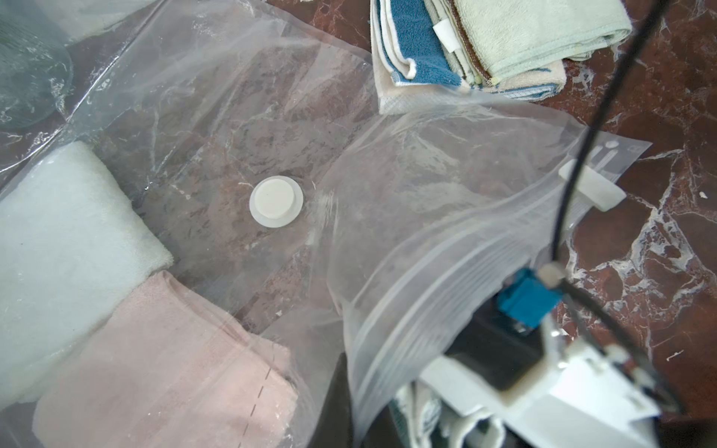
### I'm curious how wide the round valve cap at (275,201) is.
Maybe 5.9 cm.

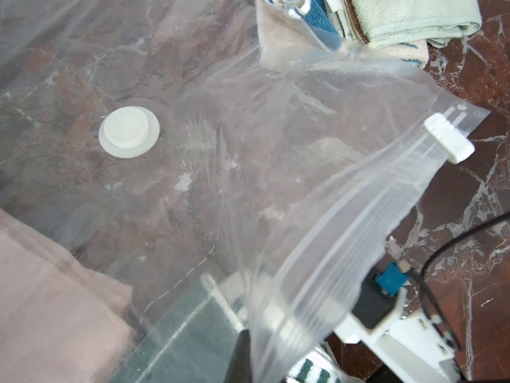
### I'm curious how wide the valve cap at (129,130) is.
Maybe 5.9 cm.

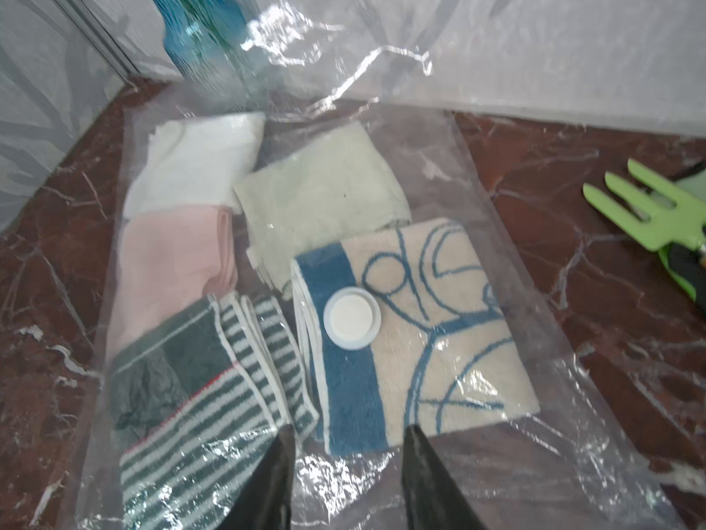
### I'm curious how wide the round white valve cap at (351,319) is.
Maybe 5.7 cm.

